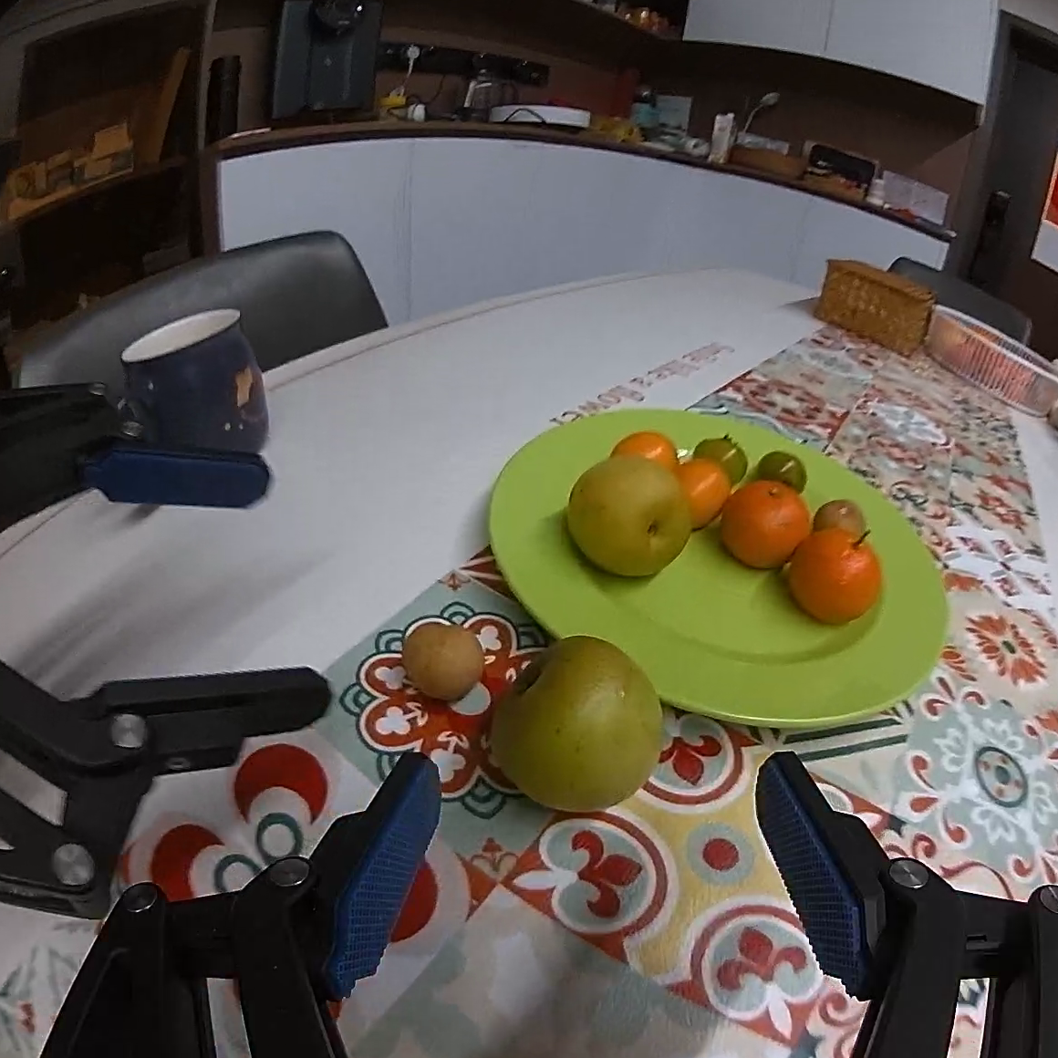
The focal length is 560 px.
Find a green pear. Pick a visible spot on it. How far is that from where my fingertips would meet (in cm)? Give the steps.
Where the fingertips would meet: at (603, 762), depth ≈ 12.9 cm
Green pear: at (629, 516), depth ≈ 20.9 cm
Forward = object depth - fingertip depth = 20.9 - 12.9 = 8.0 cm
Right of the fingertips ≈ 1.1 cm
Down from the fingertips ≈ -7.0 cm
Straight-line distance = sqrt(forward^2 + right^2 + down^2) = sqrt(8.0^2 + 1.1^2 + (-7.0)^2) = 10.7 cm
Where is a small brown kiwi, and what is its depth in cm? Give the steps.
Pixel: (440, 662)
Opposite edges: (431, 697), (453, 623)
Apparent size = sqrt((453 - 431)^2 + (697 - 623)^2) = 77 px
Actual size ≈ 2.6 cm
Depth = focal length * actual size / apparent size = 560 * 2.6 / 77 = 18.9 cm
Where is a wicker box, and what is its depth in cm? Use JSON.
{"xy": [878, 305], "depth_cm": 63.4}
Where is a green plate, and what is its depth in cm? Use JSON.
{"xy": [883, 637], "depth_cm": 21.7}
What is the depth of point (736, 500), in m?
0.244
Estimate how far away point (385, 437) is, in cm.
31.3
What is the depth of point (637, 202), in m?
1.366
